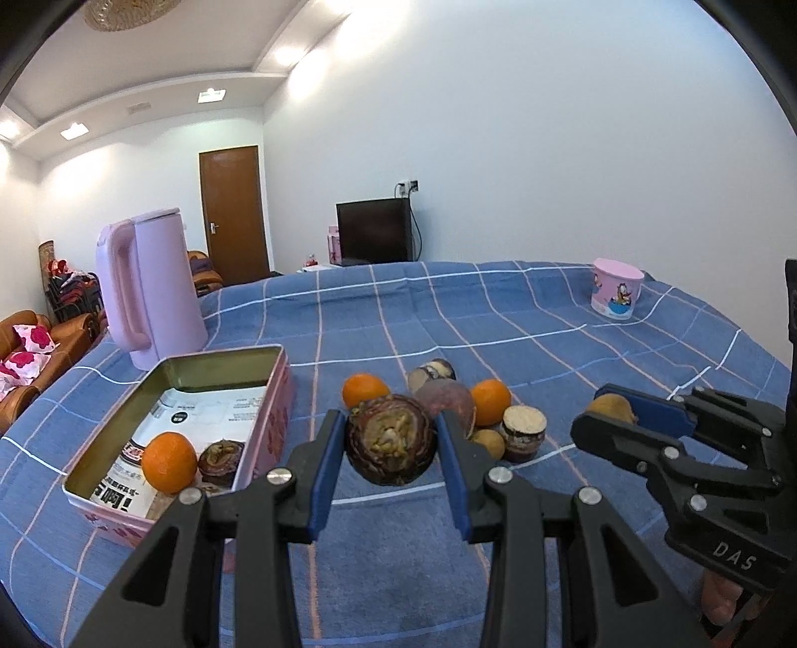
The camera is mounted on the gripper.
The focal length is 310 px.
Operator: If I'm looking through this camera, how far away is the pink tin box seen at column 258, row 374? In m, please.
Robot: About 0.286 metres.
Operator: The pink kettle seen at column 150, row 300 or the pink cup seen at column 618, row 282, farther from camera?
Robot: It's the pink cup.
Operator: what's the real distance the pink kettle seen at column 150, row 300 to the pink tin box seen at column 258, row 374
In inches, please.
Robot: Best guess: 8.0 inches.
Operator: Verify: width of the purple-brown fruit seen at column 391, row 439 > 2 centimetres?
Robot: Yes.
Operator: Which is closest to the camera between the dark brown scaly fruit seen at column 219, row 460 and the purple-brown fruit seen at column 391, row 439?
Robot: Closer: the purple-brown fruit
